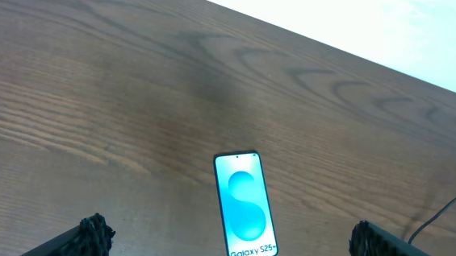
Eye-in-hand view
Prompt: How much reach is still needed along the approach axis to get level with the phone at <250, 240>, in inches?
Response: roughly 8.1 inches

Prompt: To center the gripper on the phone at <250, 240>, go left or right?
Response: right

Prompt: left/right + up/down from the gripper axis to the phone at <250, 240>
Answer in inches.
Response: right 1.1 inches, down 8.6 inches

